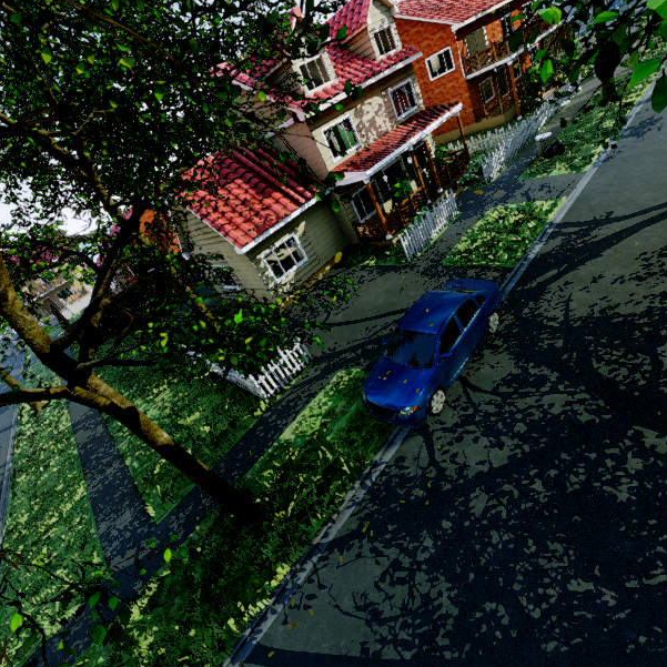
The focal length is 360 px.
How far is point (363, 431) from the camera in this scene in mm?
8363

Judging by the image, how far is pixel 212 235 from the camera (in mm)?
15357

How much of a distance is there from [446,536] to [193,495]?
637 cm

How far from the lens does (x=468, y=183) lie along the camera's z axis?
18123 mm

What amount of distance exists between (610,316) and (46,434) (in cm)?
2219

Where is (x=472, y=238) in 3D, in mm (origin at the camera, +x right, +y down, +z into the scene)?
(5255, -3633, 13369)

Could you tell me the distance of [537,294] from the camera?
9.43m

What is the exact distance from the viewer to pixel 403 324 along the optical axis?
8557mm

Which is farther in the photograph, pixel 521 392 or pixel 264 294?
pixel 264 294

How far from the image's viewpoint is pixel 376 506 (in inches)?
267

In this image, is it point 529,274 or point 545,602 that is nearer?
point 545,602

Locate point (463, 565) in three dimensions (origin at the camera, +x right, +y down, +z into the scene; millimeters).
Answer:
(1952, 3480, 5413)

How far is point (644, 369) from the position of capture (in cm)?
653

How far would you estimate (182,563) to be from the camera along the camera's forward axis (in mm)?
7671

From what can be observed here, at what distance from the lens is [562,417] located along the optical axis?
6.50 m

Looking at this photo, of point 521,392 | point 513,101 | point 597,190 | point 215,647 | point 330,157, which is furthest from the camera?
point 513,101

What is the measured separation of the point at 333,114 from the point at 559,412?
1446 cm

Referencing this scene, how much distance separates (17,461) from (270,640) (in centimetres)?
1670

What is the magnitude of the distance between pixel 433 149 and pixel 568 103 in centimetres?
1023

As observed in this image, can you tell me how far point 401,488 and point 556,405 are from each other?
334cm

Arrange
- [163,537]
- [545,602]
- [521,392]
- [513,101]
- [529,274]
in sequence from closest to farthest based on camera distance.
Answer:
[545,602] → [521,392] → [163,537] → [529,274] → [513,101]

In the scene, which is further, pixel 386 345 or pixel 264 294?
pixel 264 294

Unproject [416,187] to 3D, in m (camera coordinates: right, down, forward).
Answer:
(4.53, -8.00, 19.17)
